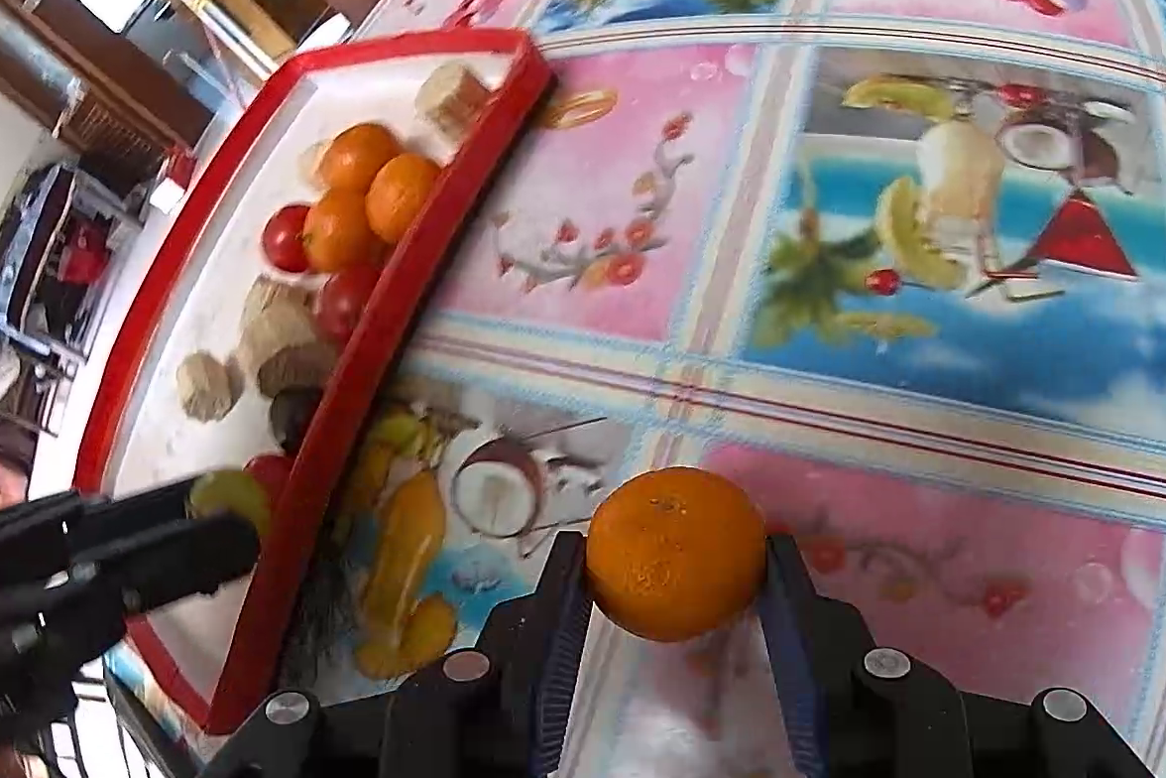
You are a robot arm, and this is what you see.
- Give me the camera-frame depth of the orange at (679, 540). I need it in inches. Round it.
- Estimated at 4in.
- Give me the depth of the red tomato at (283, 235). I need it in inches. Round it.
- Estimated at 8in.
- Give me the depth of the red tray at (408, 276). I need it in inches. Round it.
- Estimated at 7in.
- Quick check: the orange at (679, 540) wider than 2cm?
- Yes.
